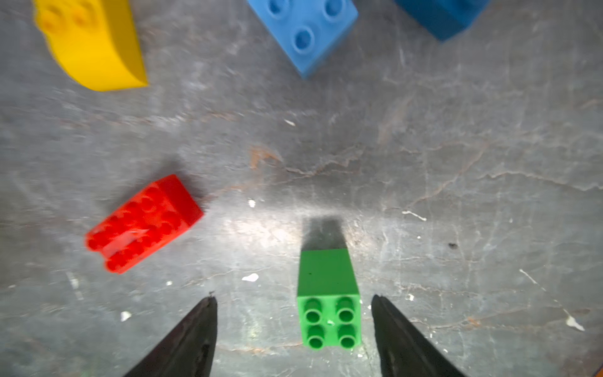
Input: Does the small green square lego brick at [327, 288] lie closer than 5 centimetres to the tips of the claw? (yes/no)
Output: Yes
